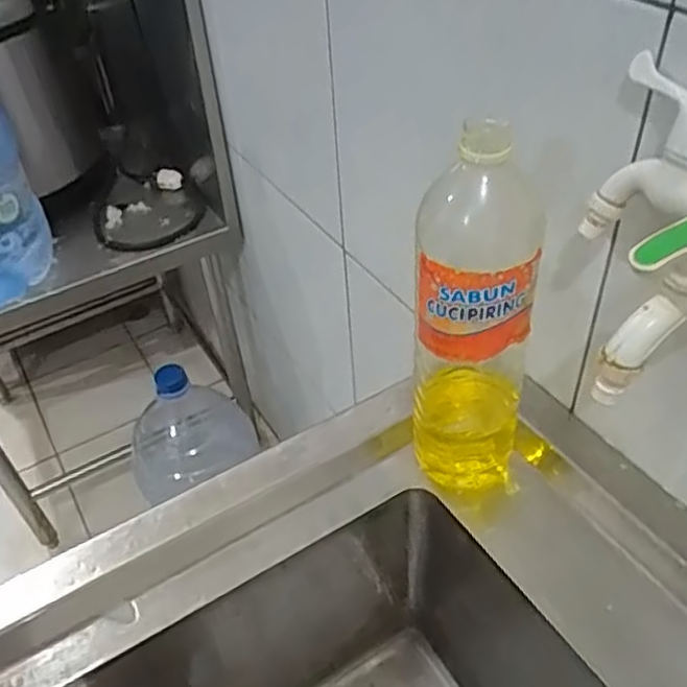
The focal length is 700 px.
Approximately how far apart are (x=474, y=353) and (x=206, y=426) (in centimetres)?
118.9

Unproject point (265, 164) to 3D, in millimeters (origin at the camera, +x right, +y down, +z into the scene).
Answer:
(-145, -333, 1304)

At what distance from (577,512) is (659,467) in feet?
0.26

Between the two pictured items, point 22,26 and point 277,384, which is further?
point 277,384

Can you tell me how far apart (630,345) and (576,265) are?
8.92 inches

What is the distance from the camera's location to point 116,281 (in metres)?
1.26

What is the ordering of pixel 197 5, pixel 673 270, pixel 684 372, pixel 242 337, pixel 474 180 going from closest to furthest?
pixel 673 270 < pixel 474 180 < pixel 684 372 < pixel 197 5 < pixel 242 337

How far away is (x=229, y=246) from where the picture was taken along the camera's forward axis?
141.1 centimetres

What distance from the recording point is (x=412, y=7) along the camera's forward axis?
88.8 cm

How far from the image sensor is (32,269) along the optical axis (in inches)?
47.79

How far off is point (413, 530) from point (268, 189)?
2.796 feet

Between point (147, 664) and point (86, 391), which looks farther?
point (86, 391)

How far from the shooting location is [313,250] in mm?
1498

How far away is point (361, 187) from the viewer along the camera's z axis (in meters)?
1.15

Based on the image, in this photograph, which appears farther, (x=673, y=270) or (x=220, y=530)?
(x=220, y=530)

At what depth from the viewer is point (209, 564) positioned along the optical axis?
0.56 metres

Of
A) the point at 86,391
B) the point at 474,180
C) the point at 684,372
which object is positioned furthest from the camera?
the point at 86,391

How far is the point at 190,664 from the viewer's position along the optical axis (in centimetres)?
58.1

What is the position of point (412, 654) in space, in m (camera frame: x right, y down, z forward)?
(0.075, 0.334, 0.753)

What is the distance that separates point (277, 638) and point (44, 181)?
4.267 feet

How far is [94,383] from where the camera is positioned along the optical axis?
6.591ft

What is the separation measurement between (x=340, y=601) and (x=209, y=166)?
98.6 cm

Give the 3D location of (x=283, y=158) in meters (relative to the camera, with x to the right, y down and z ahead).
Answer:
(-0.112, -0.346, 1.309)
